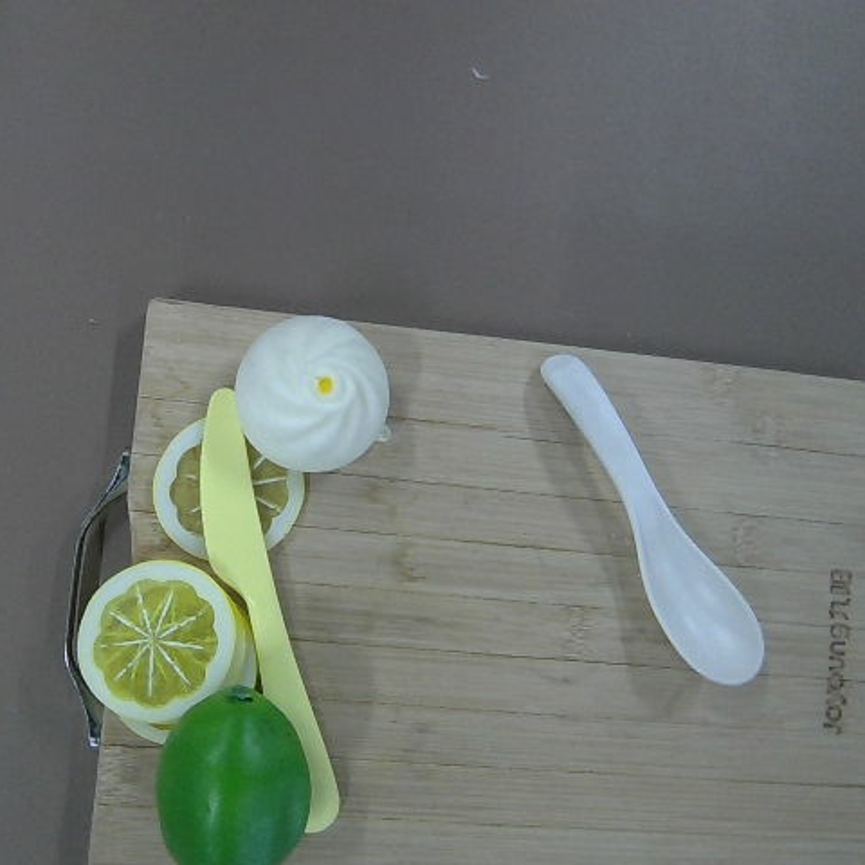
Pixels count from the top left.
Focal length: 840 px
Query: Compute the depth of the cutting board in camera coordinates. Answer in inches. A rough figure will do. Tell me briefly.
Result: Approximately 13 inches.
Query: What's the bun's width? Answer in inches. A rough figure will do. Tell me briefly.
Result: Looks like 2 inches.
